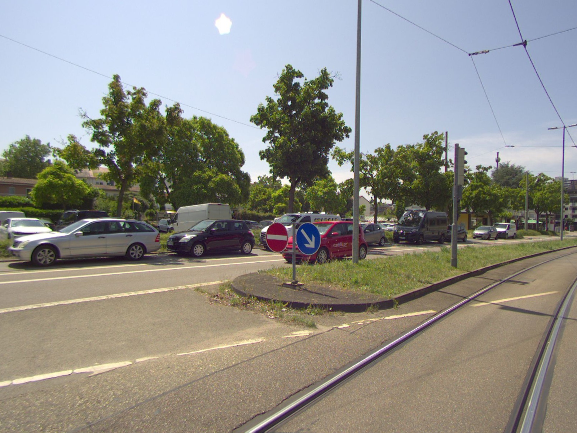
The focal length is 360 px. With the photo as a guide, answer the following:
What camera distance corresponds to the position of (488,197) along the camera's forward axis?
158 ft

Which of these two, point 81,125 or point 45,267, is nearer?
point 45,267

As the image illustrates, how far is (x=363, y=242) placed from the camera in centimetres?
1381

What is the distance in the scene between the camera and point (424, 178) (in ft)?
108

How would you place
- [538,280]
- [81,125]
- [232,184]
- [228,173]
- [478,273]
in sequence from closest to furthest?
1. [538,280]
2. [478,273]
3. [81,125]
4. [232,184]
5. [228,173]

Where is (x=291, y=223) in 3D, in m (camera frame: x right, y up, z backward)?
(0.16, -0.32, -17.70)

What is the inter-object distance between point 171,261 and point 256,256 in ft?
11.8

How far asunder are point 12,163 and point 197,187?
6272 cm

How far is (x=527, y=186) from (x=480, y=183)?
2902 centimetres

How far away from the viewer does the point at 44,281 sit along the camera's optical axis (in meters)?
7.98

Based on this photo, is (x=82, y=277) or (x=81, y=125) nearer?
(x=82, y=277)

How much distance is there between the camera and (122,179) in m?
14.8

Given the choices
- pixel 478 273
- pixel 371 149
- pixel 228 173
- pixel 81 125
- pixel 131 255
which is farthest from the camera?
pixel 228 173

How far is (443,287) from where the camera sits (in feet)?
27.1

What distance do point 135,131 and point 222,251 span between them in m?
6.09

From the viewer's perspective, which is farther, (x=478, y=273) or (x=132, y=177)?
(x=132, y=177)

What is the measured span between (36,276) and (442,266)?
11.1 metres

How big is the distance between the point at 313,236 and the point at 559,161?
35634mm

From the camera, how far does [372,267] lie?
9.13 metres

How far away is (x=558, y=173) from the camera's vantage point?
106 ft

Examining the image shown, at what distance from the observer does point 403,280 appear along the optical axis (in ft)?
26.2

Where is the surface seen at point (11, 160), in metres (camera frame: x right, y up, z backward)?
(-59.12, 11.50, -75.19)

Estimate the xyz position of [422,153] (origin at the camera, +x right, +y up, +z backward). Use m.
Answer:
(11.99, 5.40, -31.96)
